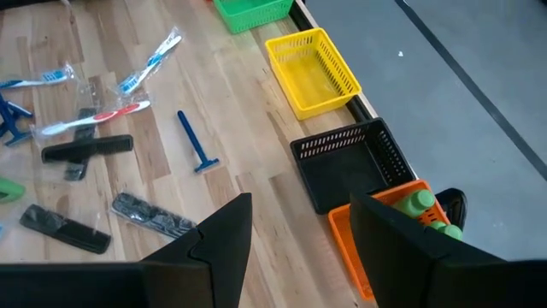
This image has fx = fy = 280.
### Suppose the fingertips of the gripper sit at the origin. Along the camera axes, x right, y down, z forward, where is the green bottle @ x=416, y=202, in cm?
(15.7, 4.0, 22.3)

